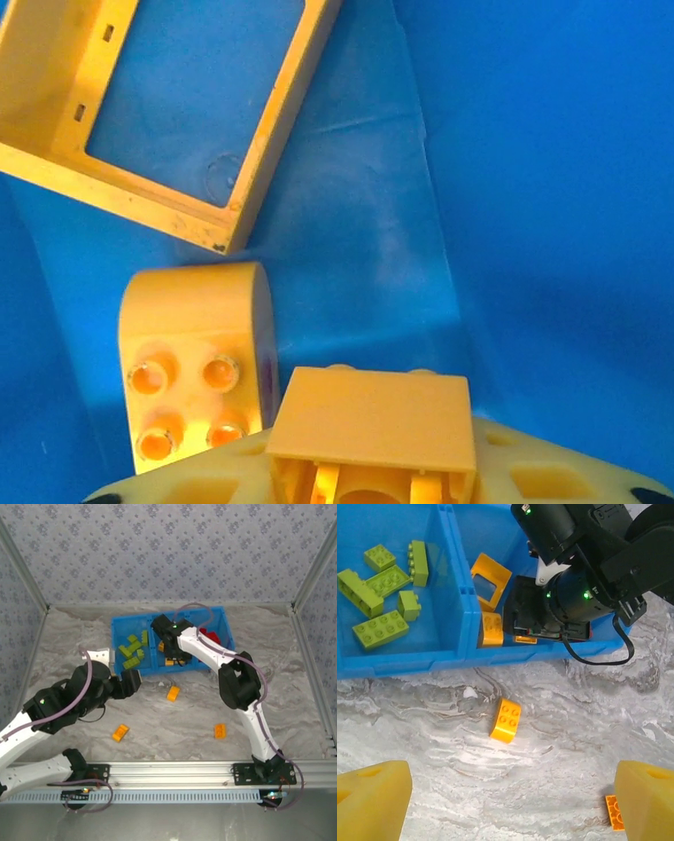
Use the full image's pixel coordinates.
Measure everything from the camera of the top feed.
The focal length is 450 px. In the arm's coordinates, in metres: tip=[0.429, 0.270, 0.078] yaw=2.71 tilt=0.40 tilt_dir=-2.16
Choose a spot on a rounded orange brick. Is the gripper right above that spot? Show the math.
Rounded orange brick: at (195, 367)
Spot straight below the gripper: (373, 444)
Gap right in the picture ≈ -0.041 m
Gap up in the picture ≈ 0.013 m
Picture right, in the arm's axes = (cos(yaw), sin(yaw)) = (cos(2.71), sin(2.71)) = (-0.908, 0.418)
Picture up, in the arm's axes = (-sin(yaw), cos(yaw)) = (-0.418, -0.908)
Move = gap right * picture right + gap up * picture up = -0.041 * (-0.908, 0.418) + 0.013 * (-0.418, -0.908) = (0.032, -0.029) m
New position = tip + move = (0.429, 0.270) + (0.032, -0.029) = (0.461, 0.241) m
Distance to move = sqrt(0.032^2 + (-0.029)^2) = 0.043 m
Lined up (within 0.02 m)? 0.043 >= 0.02, so no
